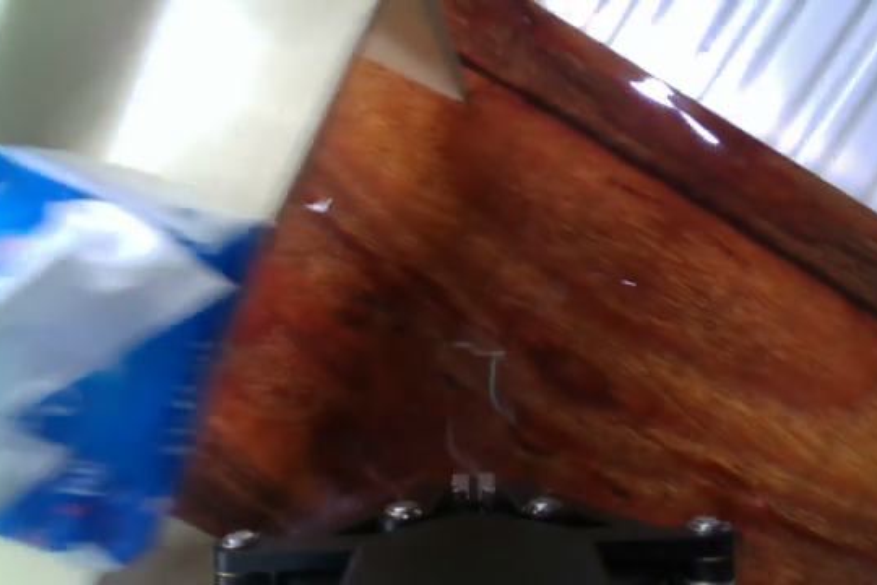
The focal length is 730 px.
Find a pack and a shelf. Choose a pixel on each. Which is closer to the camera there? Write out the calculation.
Pack: pixel (78, 359), depth ≈ 23.8 cm
Shelf: pixel (224, 82), depth ≈ 29.6 cm
Depths: 23.8 < 29.6
Closer to the camera: pack
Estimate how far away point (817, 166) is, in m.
0.534
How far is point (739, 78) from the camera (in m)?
0.537
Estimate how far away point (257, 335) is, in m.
0.565
